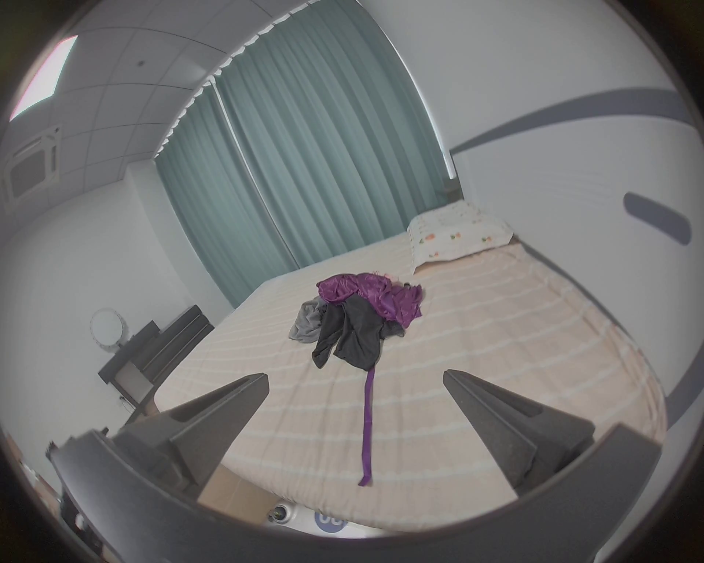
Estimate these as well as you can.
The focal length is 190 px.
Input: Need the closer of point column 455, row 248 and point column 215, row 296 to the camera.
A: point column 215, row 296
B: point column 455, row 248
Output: B
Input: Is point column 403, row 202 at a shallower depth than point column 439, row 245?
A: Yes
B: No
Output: B
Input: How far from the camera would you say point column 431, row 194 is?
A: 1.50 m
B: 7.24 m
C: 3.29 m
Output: A
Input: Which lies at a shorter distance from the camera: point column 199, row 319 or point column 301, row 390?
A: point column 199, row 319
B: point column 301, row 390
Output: B
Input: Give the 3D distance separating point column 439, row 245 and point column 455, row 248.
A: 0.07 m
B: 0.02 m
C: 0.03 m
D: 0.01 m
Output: A
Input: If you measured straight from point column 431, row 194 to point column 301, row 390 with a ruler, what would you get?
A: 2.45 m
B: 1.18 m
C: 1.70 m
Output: C
